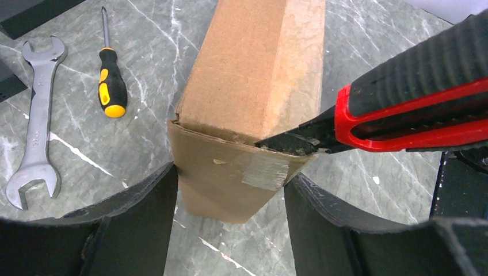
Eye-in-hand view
Holding the gripper still, which way must the wrench at (36, 171) be shifted, left or right as the camera sees it, to end up at the gripper? Answer in JSON.

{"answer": "right"}

If the aim is to nudge the screwdriver at (112, 90) so it ends up nearer the wrench at (36, 171), should the gripper contact the screwdriver at (112, 90) on its right or left side from the camera's perspective? Answer in JSON.

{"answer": "right"}

The black box at (24, 14) would end up on which side, right or left, if the picture were turned through 360°? Answer in JSON.

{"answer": "left"}

To grab the screwdriver at (112, 90), should the operator jog the gripper to the left or right, as seen in the camera image? Answer in JSON.

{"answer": "left"}

